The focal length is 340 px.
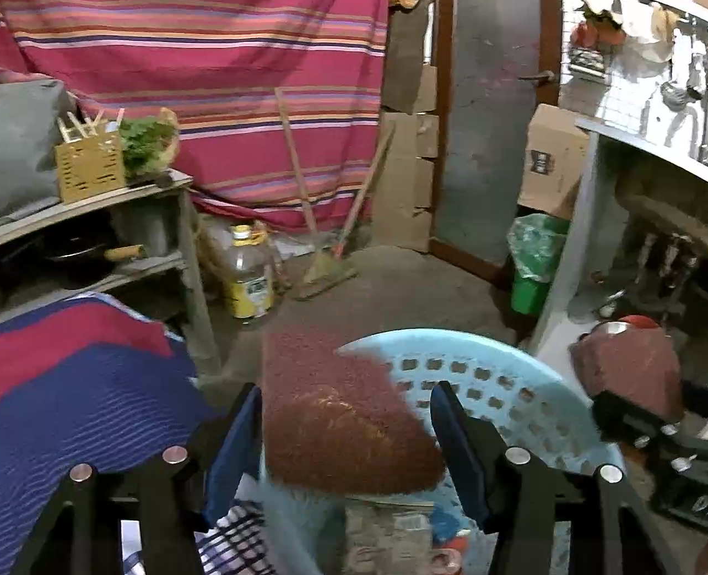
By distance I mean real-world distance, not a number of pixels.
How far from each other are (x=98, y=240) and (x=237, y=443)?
77.4 cm

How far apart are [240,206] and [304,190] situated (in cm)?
26.9

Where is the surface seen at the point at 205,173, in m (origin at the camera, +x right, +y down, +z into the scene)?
(-0.510, -0.401, 1.060)

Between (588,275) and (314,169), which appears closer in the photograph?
(588,275)

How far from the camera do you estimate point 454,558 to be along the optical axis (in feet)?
0.908

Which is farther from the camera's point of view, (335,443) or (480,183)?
(480,183)

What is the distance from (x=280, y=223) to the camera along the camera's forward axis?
131.9cm

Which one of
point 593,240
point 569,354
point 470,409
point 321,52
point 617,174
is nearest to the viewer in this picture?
point 470,409

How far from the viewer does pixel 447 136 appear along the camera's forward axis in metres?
1.424

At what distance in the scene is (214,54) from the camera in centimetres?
86.5

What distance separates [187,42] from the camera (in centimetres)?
77.9

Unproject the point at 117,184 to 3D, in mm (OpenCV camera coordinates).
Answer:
(-505, -229, 579)

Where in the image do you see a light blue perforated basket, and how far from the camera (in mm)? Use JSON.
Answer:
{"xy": [511, 350], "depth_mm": 272}

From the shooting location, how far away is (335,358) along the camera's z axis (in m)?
0.120

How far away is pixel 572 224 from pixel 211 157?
1.104 m

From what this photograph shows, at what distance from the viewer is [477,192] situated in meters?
1.426

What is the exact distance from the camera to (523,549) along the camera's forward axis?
4.1 cm

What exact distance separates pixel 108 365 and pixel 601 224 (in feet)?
4.601
